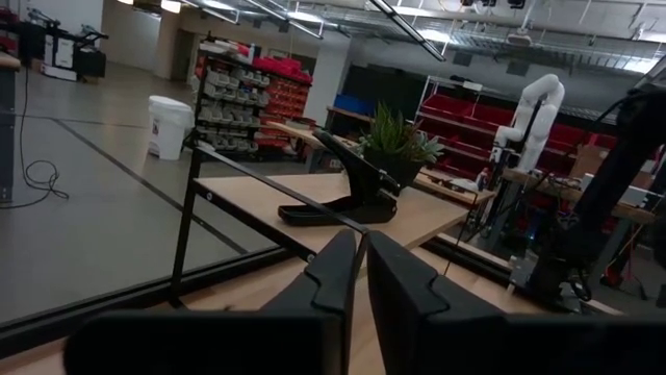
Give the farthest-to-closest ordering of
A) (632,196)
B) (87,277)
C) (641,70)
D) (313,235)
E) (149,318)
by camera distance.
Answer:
(641,70) → (632,196) → (87,277) → (313,235) → (149,318)

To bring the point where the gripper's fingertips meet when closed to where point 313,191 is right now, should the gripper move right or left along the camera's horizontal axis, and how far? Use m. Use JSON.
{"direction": "left", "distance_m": 0.037}

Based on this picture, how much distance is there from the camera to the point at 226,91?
3.735m

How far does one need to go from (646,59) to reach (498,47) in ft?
4.847

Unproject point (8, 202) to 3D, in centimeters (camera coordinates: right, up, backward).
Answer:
(-174.9, -6.3, -178.6)

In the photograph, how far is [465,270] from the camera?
720 mm

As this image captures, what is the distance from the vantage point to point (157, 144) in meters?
3.112

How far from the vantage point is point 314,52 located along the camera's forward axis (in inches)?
175.42

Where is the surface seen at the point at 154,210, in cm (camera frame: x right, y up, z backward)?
(-117.0, -13.0, -216.7)

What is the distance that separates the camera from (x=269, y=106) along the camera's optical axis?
4107 millimetres

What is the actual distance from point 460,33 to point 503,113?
1.341 m

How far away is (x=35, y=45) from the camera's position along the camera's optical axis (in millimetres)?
3837

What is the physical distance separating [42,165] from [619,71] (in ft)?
18.144

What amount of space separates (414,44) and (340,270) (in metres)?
4.803

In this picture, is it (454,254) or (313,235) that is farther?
(454,254)

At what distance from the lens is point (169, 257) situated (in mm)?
1730

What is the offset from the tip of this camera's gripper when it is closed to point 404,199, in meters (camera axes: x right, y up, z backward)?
(0.098, 0.005, -0.421)

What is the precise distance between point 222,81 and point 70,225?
2367 mm

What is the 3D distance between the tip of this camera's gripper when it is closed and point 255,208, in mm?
218

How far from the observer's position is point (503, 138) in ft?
7.473

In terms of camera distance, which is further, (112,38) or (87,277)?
(112,38)

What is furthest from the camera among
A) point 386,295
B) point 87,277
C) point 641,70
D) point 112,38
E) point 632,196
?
point 112,38

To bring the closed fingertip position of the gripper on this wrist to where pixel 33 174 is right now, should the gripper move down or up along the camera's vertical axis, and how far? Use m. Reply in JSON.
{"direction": "up", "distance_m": 0.124}

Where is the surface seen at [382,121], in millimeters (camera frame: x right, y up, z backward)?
(75, 111, -541)

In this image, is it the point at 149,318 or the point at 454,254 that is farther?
the point at 454,254

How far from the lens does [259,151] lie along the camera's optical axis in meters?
4.208

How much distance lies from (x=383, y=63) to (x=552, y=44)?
195.4 cm
